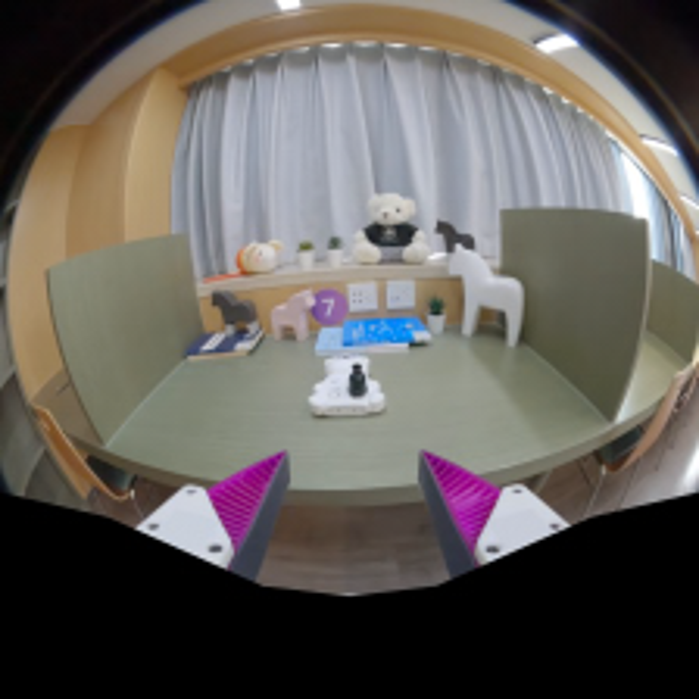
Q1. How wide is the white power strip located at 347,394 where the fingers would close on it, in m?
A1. 0.119 metres

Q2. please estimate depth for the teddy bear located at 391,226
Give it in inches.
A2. 32.0 inches

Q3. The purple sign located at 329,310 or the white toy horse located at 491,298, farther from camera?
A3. the purple sign

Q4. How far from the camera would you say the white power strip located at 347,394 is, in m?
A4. 0.476 metres

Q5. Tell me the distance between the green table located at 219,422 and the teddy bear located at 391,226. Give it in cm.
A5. 74.4 centimetres

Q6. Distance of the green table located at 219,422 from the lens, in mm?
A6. 465 millimetres

